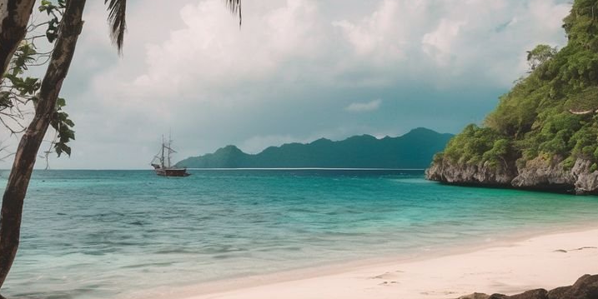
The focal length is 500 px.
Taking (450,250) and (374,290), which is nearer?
(374,290)

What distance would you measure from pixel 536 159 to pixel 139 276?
46.9 m

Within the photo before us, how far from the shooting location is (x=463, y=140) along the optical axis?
6567cm

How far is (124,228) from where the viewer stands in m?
22.5

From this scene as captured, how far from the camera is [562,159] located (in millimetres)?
46640

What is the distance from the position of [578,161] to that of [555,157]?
11.3 ft

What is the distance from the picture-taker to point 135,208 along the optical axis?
118 ft

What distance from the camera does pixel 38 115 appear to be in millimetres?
4921

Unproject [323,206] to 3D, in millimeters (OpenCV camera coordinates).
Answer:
(1727, 4083, 36177)

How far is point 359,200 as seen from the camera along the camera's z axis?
139 ft

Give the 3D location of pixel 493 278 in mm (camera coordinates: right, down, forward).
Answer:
(3179, 2120, 8280)

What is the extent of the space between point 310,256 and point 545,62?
60.1 m

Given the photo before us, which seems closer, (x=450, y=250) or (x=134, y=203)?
(x=450, y=250)

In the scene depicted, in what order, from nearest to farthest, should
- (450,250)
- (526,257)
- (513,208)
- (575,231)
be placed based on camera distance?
(526,257)
(450,250)
(575,231)
(513,208)

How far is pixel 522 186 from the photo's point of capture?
5212 centimetres

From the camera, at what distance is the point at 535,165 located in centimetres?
4973

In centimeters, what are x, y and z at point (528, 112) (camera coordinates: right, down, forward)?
(2539, -413, 5649)

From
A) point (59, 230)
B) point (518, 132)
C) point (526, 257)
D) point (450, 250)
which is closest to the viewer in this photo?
point (526, 257)

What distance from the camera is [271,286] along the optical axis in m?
9.22

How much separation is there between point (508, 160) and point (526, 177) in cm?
601

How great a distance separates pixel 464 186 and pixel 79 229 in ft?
178

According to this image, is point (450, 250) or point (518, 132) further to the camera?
point (518, 132)

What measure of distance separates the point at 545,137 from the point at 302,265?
43.9m
